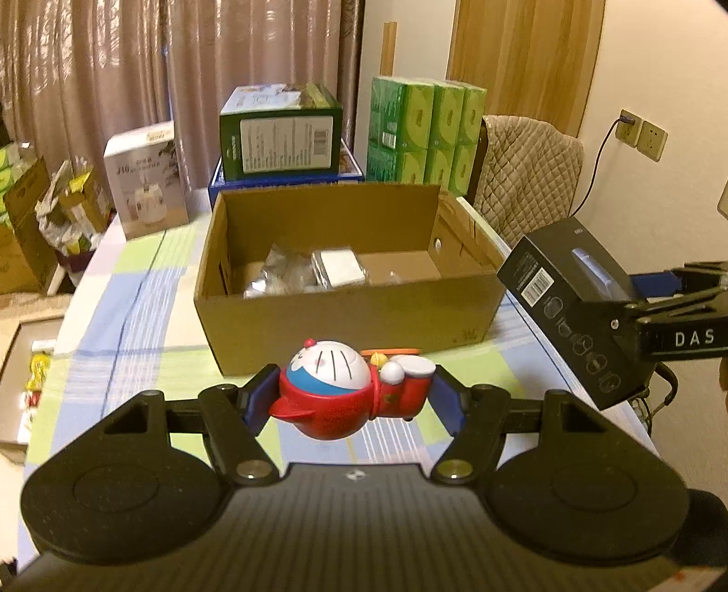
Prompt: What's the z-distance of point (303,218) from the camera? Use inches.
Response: roughly 19.0 in

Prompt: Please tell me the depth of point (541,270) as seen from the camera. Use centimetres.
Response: roughly 19.6 cm

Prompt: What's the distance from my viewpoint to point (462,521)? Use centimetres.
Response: roughly 4.7 cm

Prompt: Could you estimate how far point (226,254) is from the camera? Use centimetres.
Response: roughly 43.6 cm

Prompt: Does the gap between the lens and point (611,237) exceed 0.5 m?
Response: yes

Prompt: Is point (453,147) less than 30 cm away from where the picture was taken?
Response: no

